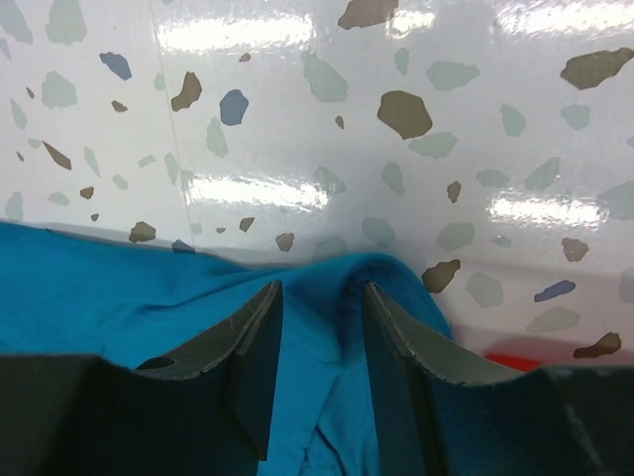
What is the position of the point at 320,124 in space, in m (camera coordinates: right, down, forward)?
(-0.002, -0.048, 0.157)

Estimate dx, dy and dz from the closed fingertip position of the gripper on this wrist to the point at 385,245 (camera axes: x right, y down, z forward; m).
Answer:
(0.028, -0.017, 0.022)

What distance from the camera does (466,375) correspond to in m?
0.041

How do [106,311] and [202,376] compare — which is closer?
[202,376]

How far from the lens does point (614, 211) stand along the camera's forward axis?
0.141m

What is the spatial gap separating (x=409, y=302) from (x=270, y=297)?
0.241ft

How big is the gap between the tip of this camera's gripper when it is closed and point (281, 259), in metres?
0.046

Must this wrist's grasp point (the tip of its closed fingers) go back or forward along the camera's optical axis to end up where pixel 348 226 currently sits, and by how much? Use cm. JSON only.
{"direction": "forward", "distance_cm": 2.3}

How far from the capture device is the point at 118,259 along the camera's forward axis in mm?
211

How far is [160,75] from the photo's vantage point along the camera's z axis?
0.544 feet

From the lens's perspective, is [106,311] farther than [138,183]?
Yes

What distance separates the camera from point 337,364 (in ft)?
0.670

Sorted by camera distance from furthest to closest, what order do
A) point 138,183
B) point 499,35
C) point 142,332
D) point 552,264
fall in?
1. point 142,332
2. point 138,183
3. point 552,264
4. point 499,35

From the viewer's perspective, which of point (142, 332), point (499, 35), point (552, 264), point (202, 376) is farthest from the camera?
point (142, 332)

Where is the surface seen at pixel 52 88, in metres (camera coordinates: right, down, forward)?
(-0.130, -0.074, 0.183)

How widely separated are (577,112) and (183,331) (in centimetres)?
20.6

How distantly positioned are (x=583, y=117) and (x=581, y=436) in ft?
0.446

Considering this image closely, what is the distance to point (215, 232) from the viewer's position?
193 millimetres

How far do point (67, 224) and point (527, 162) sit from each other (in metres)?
0.234

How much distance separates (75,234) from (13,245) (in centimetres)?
4.5

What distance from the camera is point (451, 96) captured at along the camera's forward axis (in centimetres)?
14.0

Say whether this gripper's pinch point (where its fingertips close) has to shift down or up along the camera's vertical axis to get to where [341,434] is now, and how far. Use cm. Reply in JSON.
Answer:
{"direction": "down", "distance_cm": 9.2}

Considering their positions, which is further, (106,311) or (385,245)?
(106,311)

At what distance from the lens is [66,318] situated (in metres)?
0.243

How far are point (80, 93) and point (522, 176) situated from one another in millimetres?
196

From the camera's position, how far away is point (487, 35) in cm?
12.9

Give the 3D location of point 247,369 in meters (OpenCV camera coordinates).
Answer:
(-0.016, 0.026, 0.082)
